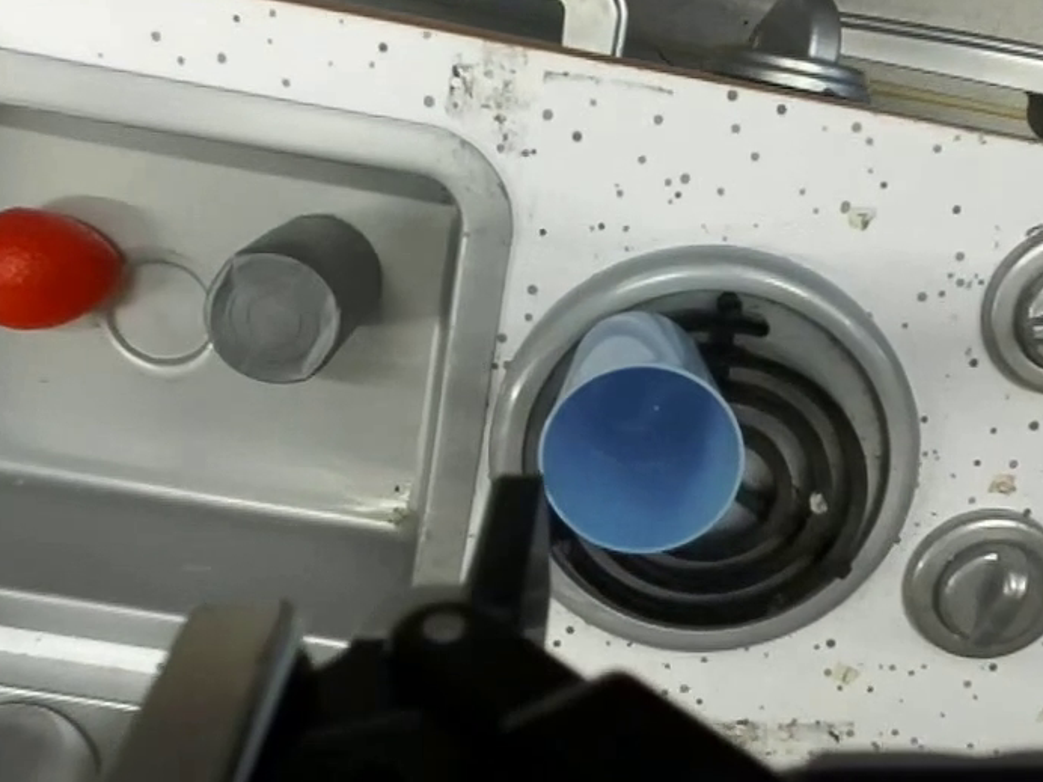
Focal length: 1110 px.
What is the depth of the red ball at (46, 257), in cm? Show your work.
Real size ≈ 4.0 cm
Opposite edges: (46, 210), (46, 329)
Size in the image = 329 - 210 = 119 px
Depth = focal length · real size / size in the image = 1110 · 4.0 / 119 = 37.3 cm
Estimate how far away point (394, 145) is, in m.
0.313
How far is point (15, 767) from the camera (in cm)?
34.2
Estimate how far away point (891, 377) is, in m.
0.325
